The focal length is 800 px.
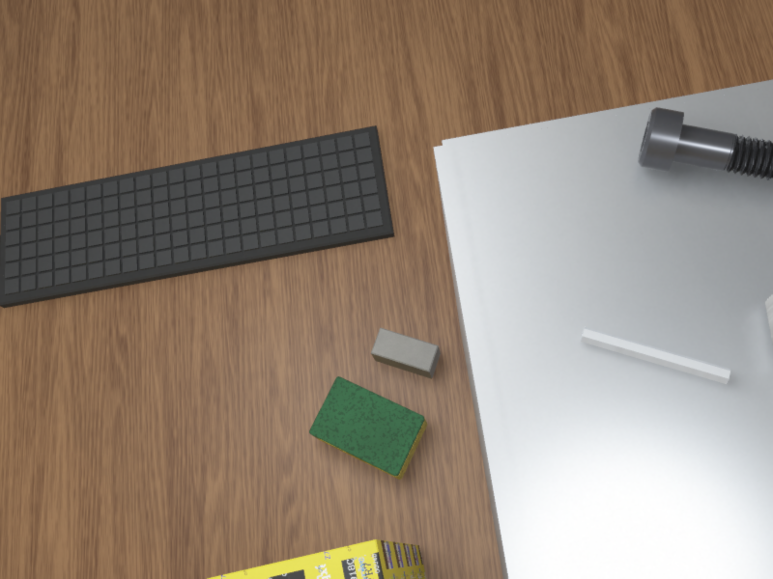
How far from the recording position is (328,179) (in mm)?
854

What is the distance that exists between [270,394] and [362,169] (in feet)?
0.841

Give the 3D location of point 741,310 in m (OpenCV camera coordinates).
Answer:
(0.175, 0.010, 0.393)

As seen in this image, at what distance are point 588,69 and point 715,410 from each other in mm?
582

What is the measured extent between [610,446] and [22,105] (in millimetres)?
845

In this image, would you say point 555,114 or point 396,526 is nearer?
point 396,526

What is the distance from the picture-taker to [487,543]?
2.407ft

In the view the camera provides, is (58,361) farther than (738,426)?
Yes

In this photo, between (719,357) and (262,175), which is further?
(262,175)

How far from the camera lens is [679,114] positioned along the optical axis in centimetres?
39.9

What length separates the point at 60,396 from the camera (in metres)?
0.833

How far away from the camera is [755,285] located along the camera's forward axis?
0.396 metres

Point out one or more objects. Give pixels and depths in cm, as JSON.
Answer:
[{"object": "sponge", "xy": [369, 427], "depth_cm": 74.2}, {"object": "keyboard", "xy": [194, 217], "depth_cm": 86.0}]

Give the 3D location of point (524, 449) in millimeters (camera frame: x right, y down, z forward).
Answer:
(66, 77, 385)

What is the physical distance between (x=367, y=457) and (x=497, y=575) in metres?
0.158

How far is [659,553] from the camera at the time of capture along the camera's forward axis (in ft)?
1.191

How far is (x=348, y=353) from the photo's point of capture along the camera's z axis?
80.8 cm

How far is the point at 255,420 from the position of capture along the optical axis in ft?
2.618
